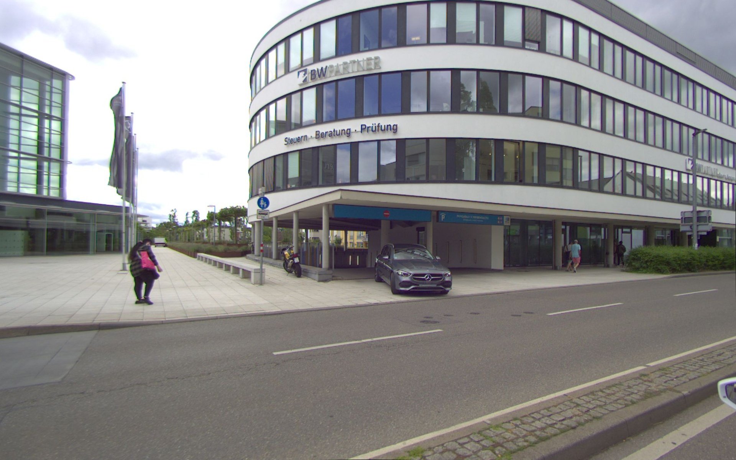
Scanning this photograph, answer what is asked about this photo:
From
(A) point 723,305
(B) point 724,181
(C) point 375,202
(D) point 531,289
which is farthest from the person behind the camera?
(B) point 724,181

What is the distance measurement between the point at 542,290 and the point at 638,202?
64.9 feet

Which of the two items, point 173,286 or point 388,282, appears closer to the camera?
point 173,286

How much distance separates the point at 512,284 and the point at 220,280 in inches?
382

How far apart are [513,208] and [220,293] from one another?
43.3 ft

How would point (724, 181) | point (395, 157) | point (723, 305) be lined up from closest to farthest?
point (723, 305) < point (395, 157) < point (724, 181)

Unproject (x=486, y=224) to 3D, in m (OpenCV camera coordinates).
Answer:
(6.37, -0.41, 20.77)

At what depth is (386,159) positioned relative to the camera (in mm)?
26002

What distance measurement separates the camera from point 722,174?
110ft

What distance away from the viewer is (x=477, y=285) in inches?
502

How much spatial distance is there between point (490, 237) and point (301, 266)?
1070 cm

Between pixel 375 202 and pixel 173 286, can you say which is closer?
pixel 173 286

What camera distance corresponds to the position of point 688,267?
21.1m

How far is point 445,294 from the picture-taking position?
1077 cm

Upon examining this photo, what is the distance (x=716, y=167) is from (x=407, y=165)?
1136 inches

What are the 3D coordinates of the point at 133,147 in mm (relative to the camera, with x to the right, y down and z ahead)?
(-17617, -6114, 27995)

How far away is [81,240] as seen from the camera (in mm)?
44007

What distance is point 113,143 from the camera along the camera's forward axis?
1826cm

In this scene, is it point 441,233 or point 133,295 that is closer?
point 133,295

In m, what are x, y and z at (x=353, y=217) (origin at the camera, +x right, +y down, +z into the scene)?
(-1.22, -1.04, 27.13)

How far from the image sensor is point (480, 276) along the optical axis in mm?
15339

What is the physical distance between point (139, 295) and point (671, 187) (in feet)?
117

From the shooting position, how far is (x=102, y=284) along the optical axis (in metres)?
10.4
